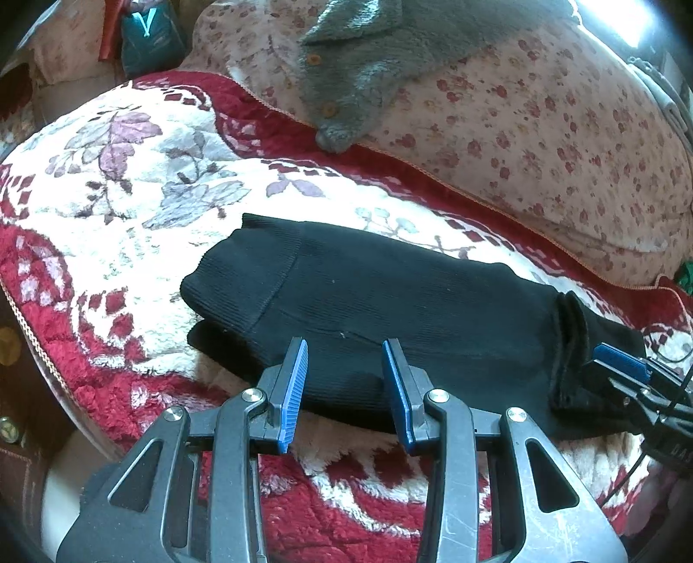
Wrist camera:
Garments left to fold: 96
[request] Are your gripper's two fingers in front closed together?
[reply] No, they're apart.
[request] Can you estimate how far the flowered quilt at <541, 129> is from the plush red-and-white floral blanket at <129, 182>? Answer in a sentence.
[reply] It's about 65.5 centimetres.
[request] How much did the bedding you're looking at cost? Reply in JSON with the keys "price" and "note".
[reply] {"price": null, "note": "The photo doesn't show what it cost, so I can't tell."}
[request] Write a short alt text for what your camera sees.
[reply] A robot gripper with blue-lined fingers reaches toward a folded black garment on a plush floral blanket.
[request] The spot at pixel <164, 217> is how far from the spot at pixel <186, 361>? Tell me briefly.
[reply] About 17.9 centimetres apart.
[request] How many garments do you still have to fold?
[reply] I still have 96 garments to fold.
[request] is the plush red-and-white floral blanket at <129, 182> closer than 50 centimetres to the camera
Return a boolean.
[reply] true
